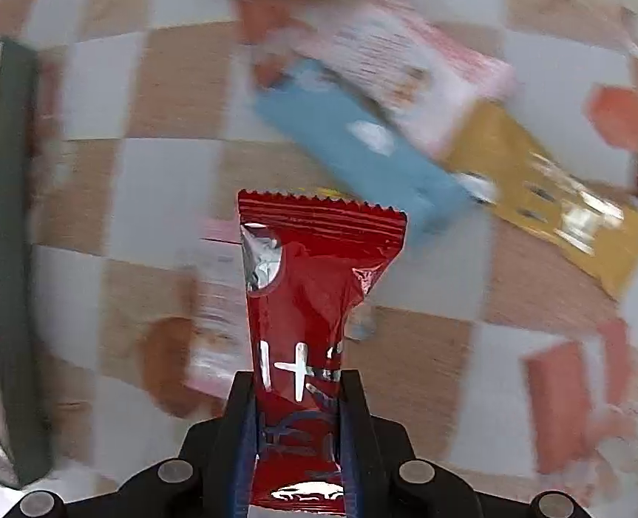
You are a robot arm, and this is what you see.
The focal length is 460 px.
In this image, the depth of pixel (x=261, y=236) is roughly ten centimetres.
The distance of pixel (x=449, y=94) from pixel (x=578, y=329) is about eleven centimetres.
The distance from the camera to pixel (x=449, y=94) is seventeen centimetres.
